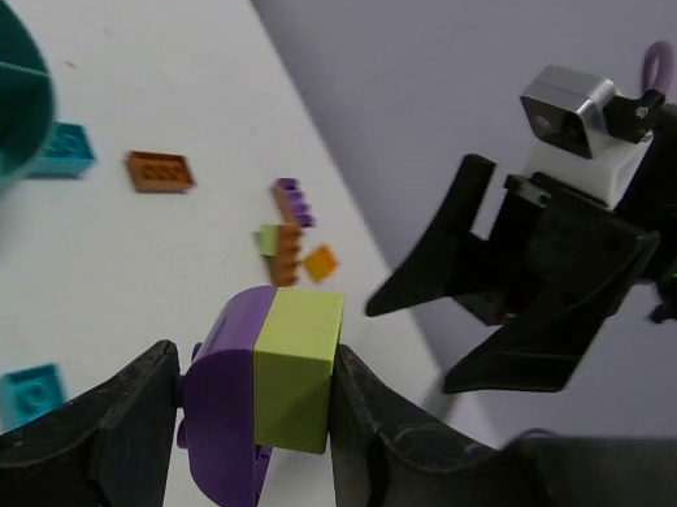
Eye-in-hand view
First claim: the small teal brick at x=30, y=393 is not nearer the camera than the purple plastic brick at x=226, y=464. Second claim: the purple plastic brick at x=226, y=464 is not nearer the camera than the small teal brick at x=30, y=393. Which is accurate, the second claim or the first claim?
the first claim
If the lime green lego at x=299, y=337 were moved to exactly where the small teal brick at x=30, y=393 is, would it look bigger in the photo?
no
To make the centring error on the orange plastic brick at x=155, y=172 worse, should the camera be rotated right or left?
right
Is the small teal brick at x=30, y=393 the wrong answer to 'which is more to the left in this image, the small teal brick at x=30, y=393 or the orange plastic brick at x=155, y=172?'
no
From the camera's view, does putting your hand on the left side of the small teal brick at x=30, y=393 and pushing move the small teal brick at x=30, y=393 toward the lime green lego at x=299, y=337?
yes
Would turning the camera right reduce the error in centring the purple plastic brick at x=226, y=464?
no
